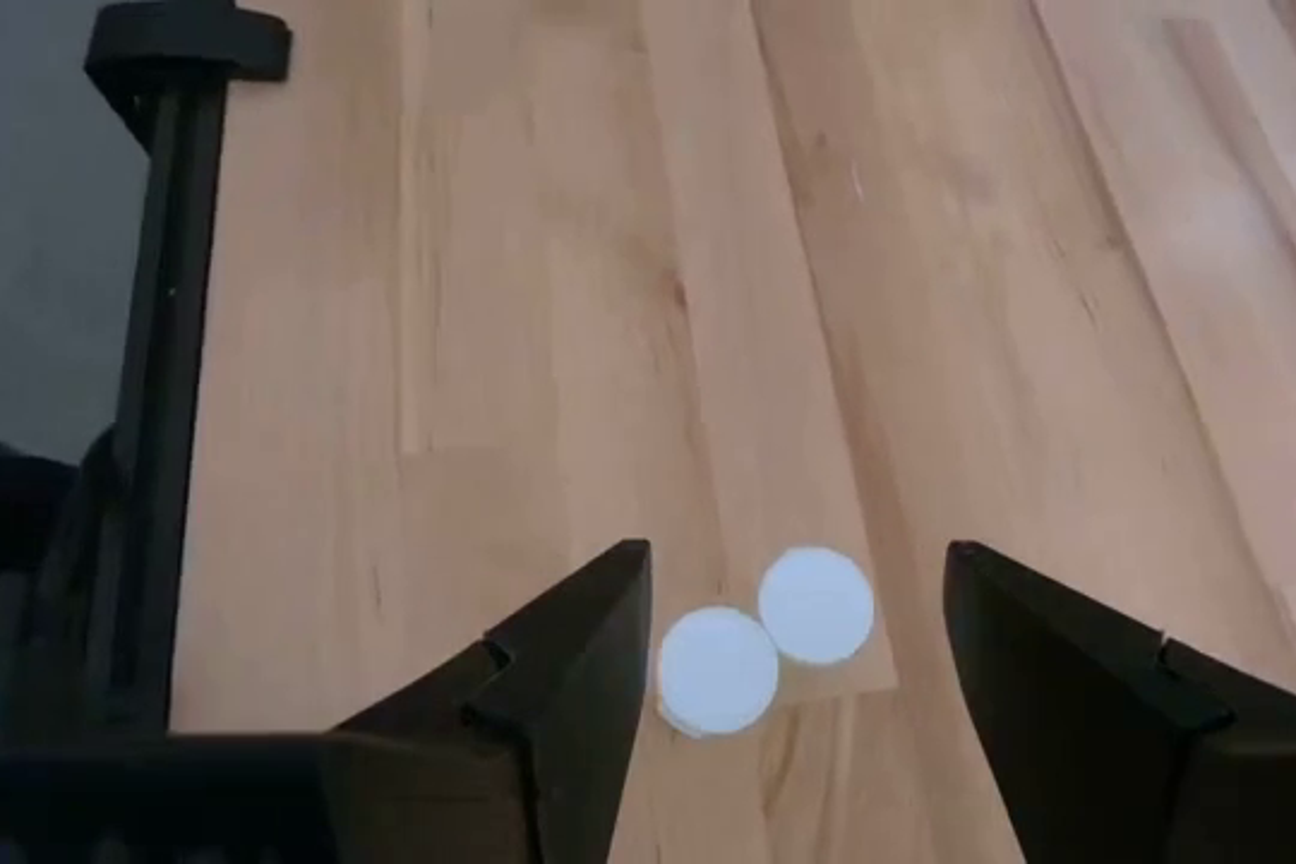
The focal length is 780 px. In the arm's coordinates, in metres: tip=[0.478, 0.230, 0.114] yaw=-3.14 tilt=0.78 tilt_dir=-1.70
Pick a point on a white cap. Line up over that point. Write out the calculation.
White cap: pixel (817, 591)
Going straight down, the gripper lands at: (743, 641)
Offset right in the image ≈ 0.017 m
Offset up in the image ≈ 0.011 m
Image right, in the arm's axes = (cos(yaw), sin(yaw)) = (cos(-3.14), sin(-3.14)) = (-1.000, -0.002)
Image up, in the arm's axes = (-sin(yaw), cos(yaw)) = (0.002, -1.000)
Move = offset right × image right + offset up × image up = 0.017 × (-1.000, -0.002) + 0.011 × (0.002, -1.000) = (-0.017, -0.011) m
Goal = tip + move = (0.478, 0.230) + (-0.017, -0.011) = (0.461, 0.219) m
Distance to move = √((-0.017)² + (-0.011)²) = 0.02025 m
Lined up already (within 0.02 m)? 0.02025 ≥ 0.02, so no
